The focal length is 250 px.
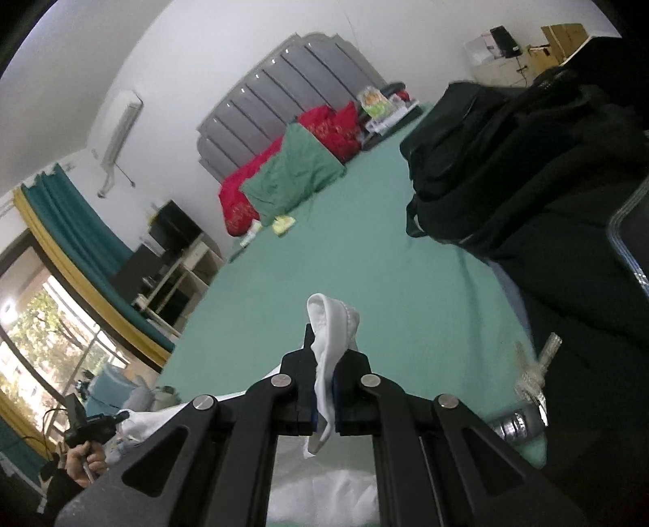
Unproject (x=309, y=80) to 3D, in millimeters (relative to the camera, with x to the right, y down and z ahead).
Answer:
(-90, -1281, 1333)

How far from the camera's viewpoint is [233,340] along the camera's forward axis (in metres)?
0.605

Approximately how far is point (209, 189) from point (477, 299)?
215.2 cm

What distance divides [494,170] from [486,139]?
37 millimetres

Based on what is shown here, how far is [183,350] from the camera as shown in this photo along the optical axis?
88.2 cm

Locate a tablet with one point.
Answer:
[633,239]

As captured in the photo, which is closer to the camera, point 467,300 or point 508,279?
point 508,279

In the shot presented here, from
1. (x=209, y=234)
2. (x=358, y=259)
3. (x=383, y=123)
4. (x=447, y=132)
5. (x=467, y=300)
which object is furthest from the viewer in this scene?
(x=209, y=234)

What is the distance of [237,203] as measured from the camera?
1.511 meters

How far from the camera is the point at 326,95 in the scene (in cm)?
139.6

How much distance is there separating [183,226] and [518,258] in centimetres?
223.2

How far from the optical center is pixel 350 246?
1.738ft

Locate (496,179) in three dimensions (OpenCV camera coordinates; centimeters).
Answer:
(17.1, -8.8, 19.0)

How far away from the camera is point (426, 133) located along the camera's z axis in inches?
15.44

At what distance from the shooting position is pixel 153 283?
1725mm

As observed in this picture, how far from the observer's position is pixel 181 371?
72.3 cm

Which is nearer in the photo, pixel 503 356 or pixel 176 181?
pixel 503 356

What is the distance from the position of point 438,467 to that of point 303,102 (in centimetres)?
185.1
